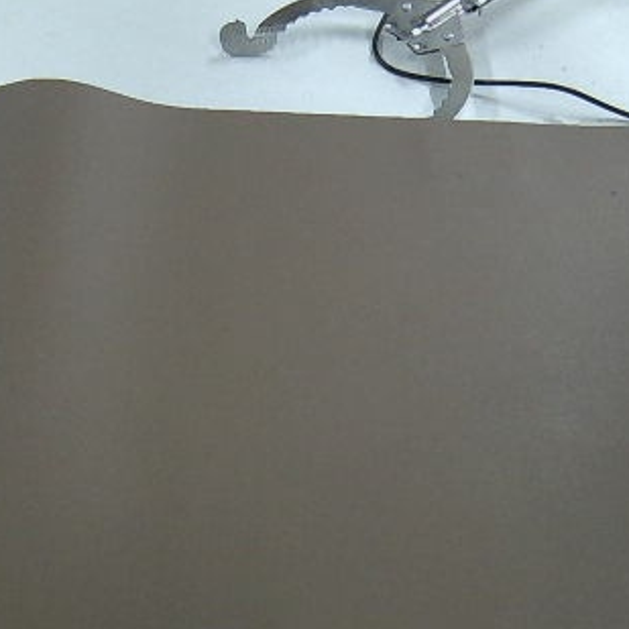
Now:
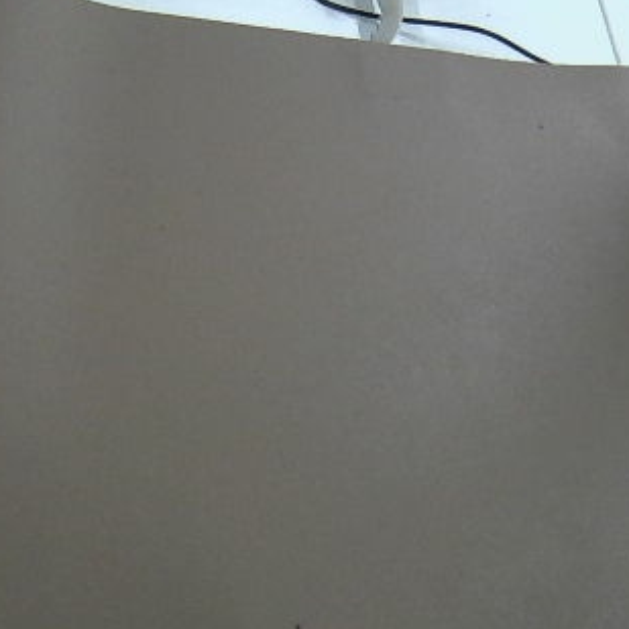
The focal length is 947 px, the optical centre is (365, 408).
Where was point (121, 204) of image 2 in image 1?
[184, 308]
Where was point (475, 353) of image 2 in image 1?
[548, 441]
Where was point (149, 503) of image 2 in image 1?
[212, 619]
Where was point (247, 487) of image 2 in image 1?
[311, 598]
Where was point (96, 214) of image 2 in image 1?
[160, 320]
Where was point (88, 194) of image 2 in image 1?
[152, 300]
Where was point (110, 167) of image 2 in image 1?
[174, 271]
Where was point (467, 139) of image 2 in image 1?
[535, 213]
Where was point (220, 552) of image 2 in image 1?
out of view
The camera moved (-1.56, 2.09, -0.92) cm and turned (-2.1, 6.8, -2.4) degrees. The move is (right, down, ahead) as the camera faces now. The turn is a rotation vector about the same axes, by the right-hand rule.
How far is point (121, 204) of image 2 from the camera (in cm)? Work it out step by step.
Same point in image 1: (184, 308)
Lens distortion: small
Without the rotation = (184, 308) rotated by (2.1, -6.8, 2.4) degrees = (68, 259)
Shift in y = 259 − 204 = 55 px
Pixels from centre = 259 − 408 = -149 px
Depth = (focal length × move down − pixels from centre × move ahead) / shift = (947 × 2.09 − (-149) × (-0.92)) / 55 = (1979.23 − 137.08) / 55 = 1842.15 / 55 = 33.5 cm
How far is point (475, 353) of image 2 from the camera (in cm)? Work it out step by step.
Same point in image 1: (548, 441)
Lens distortion: small
Without the rotation = (548, 441) rotated by (2.1, -6.8, 2.4) degrees = (433, 411)
Shift in y = 411 − 353 = 58 px
Pixels from centre = 411 − 408 = 3 px
Depth = (focal length × move down − pixels from centre × move ahead) / shift = (947 × 2.09 − 3 × (-0.92)) / 58 = (1979.23 − (-2.76)) / 58 = 1981.99 / 58 = 34.2 cm
